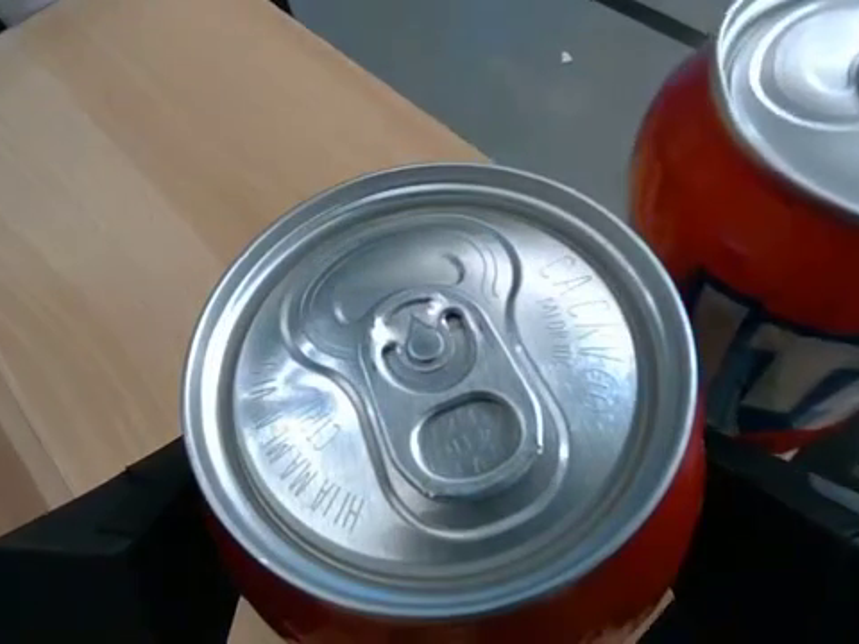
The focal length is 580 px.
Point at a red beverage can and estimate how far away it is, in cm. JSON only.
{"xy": [444, 394], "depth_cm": 6.9}
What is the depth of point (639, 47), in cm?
162.9
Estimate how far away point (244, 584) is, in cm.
6.8
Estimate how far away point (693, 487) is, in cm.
6.8
